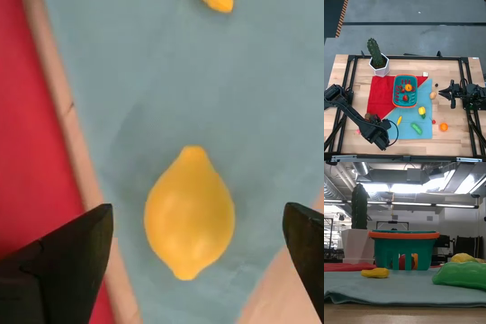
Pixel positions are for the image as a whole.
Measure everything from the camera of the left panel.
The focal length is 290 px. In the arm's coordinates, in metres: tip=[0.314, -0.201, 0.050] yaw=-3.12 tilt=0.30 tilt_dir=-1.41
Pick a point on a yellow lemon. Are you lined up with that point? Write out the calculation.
Yellow lemon: at (188, 213)
Spot straight below the gripper: (188, 206)
Offset right in the picture ≈ 0.000 m
Offset up in the picture ≈ -0.004 m
Picture right, in the arm's axes = (cos(yaw), sin(yaw)) = (cos(-3.12), sin(-3.12)) = (-1.000, -0.022)
Picture up, in the arm's axes = (-sin(yaw), cos(yaw)) = (0.022, -1.000)
Move = offset right × picture right + offset up × picture up = 0.000 × (-1.000, -0.022) + (-0.004) × (0.022, -1.000) = (0.000, 0.004) m
New position = tip + move = (0.314, -0.201) + (0.000, 0.004) = (0.314, -0.197) m
Length of the move = √(0.000² + 0.004²) = 0.004 m
Lined up (within 0.02 m)? 0.004 < 0.02, so yes
